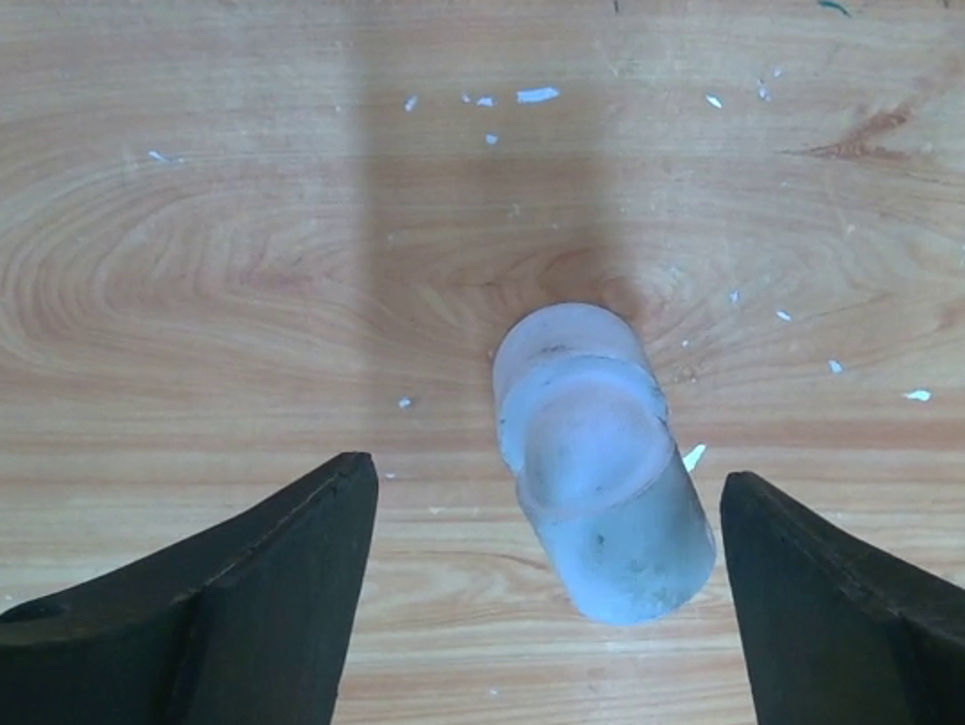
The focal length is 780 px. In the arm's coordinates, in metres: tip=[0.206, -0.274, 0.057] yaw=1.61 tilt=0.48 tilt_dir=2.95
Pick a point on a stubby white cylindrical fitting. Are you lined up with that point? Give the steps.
Stubby white cylindrical fitting: pixel (607, 494)
Where the gripper would land: (546, 482)
Error right in the image ≈ 0.009 m
Error up in the image ≈ 0.006 m
Image right, in the arm's axes = (cos(yaw), sin(yaw)) = (cos(1.61), sin(1.61)) = (-0.039, 0.999)
Image up, in the arm's axes = (-sin(yaw), cos(yaw)) = (-0.999, -0.039)
Move = error right * image right + error up * image up = 0.009 * (-0.039, 0.999) + 0.006 * (-0.999, -0.039) = (-0.006, 0.009) m
Target = tip + move = (0.206, -0.274) + (-0.006, 0.009) = (0.200, -0.265) m
Length of the move = sqrt((-0.006)^2 + 0.009^2) = 0.011 m
Lined up (within 0.02 m)? 0.011 < 0.02, so yes
